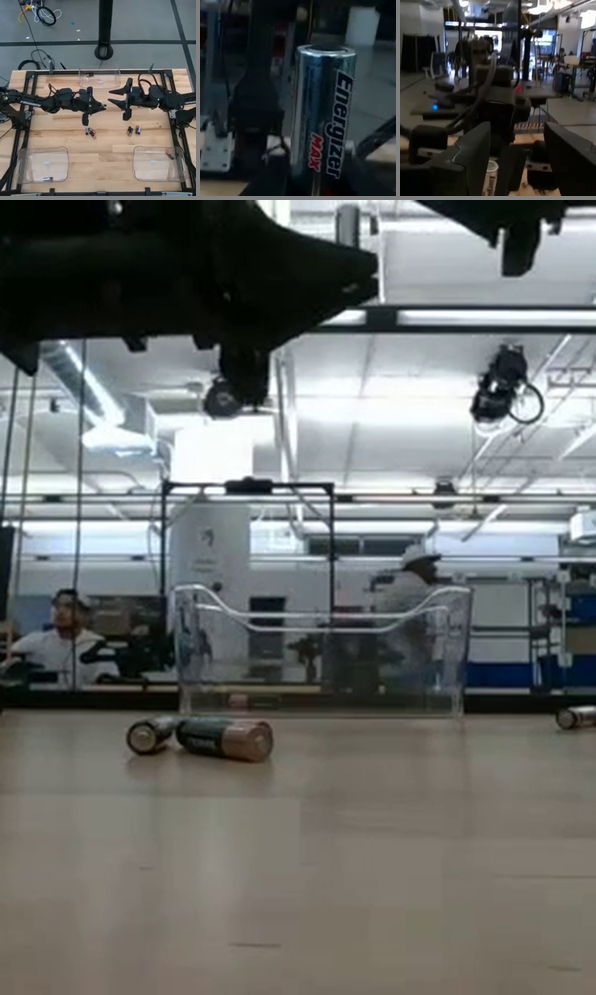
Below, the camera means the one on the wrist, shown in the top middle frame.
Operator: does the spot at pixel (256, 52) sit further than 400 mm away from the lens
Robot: Yep
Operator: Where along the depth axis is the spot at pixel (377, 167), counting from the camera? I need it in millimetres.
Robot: Close to 646 mm.
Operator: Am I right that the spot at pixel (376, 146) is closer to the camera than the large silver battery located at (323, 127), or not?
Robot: Nope
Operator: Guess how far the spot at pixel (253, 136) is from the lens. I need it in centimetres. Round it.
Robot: Its depth is about 55 cm.
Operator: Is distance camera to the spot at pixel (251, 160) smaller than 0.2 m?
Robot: Nope
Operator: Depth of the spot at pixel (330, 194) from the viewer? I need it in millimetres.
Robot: 89 mm.
